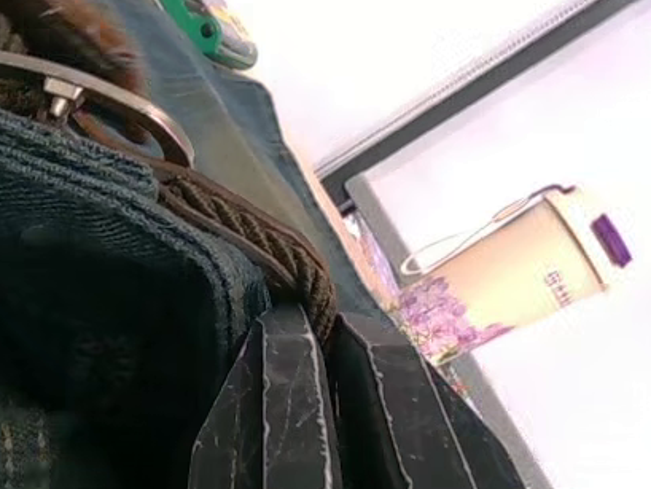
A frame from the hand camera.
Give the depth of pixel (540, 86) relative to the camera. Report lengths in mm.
~819 millimetres

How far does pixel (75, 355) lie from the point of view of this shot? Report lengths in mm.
~100 millimetres

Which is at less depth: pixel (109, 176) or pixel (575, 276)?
Pixel (109, 176)

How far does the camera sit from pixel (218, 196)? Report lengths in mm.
~100 millimetres

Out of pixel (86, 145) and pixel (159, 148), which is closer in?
Pixel (86, 145)

